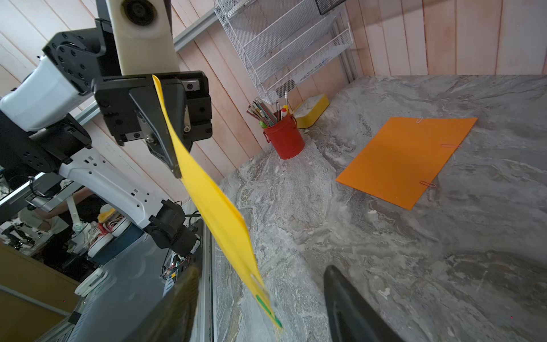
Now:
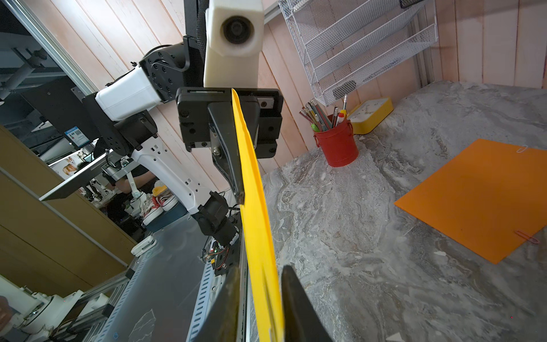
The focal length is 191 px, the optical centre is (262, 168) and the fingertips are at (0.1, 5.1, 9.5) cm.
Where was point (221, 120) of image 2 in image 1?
[146, 104]
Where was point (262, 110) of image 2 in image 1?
[189, 92]
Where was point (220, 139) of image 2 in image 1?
[148, 123]
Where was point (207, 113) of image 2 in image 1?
[129, 99]
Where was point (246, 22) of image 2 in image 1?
[146, 3]
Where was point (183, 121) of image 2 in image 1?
[105, 112]
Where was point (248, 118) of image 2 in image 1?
[172, 97]
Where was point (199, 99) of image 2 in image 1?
[118, 86]
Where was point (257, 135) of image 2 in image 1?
[188, 115]
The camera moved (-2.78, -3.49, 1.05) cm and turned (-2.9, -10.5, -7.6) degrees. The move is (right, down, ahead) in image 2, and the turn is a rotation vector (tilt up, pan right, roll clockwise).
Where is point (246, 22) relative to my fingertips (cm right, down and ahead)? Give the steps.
Same point in image 1: (146, 3)
Lens distortion: small
Without the rotation = (146, 3) rotated by (2.9, 10.5, 7.6) degrees = (207, -12)
Disparity in x = 207 - 246 = -39 px
Pixels from centre = 207 - 262 = -55 px
Depth = (focal length · move right - pixels from centre · move ahead) / disparity = (191 · (-2.78) - (-55) · 1.05) / (-39) = (-530.98 - (-57.75)) / (-39) = -473.23 / (-39) = 12.1 cm
Right of the camera ≈ -1.0 cm
Down from the camera ≈ -8.6 cm
Offset = (right, down, depth) - fingertips = (-1.0, -8.6, 12.1) - (0.1, 5.1, 9.5) = (-1.1, -13.7, 2.6) cm
Is that point where the fingertips would close? no
